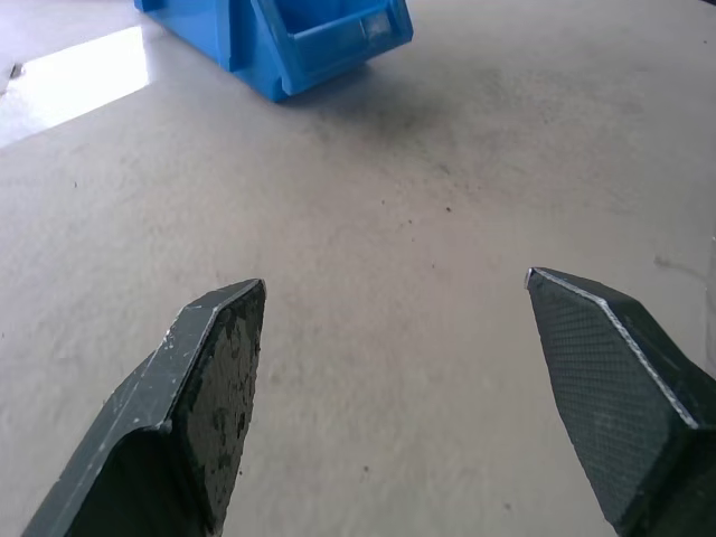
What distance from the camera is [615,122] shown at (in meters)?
0.321

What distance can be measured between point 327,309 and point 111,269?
9.0 cm

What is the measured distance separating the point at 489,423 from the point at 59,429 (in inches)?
5.89

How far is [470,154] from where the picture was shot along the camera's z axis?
0.886ft

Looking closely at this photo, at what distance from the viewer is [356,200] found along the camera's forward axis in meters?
0.230

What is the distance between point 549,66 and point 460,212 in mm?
209

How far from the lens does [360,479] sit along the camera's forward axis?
14.9 centimetres

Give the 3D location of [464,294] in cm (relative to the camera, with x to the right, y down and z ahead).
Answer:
(4.9, 1.1, 20.4)

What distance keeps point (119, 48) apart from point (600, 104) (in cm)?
33.9

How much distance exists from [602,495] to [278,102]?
0.259 m

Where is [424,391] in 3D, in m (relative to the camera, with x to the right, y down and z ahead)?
(0.026, 0.047, 0.173)

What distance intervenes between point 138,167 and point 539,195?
218mm

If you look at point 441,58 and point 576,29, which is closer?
point 441,58

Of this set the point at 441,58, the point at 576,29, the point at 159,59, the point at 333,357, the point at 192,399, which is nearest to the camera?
the point at 192,399

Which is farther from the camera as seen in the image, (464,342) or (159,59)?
(159,59)

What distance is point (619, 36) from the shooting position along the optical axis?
0.424m

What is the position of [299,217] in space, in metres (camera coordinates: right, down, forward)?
(-0.029, -0.026, 0.217)

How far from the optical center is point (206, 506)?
6.6 cm

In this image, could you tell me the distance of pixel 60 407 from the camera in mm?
145

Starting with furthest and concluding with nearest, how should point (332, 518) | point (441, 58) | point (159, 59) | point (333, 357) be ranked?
point (441, 58) → point (159, 59) → point (333, 357) → point (332, 518)

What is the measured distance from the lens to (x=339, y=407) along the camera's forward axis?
0.535ft

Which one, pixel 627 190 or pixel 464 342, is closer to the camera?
pixel 464 342

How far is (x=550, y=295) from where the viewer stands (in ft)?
0.307
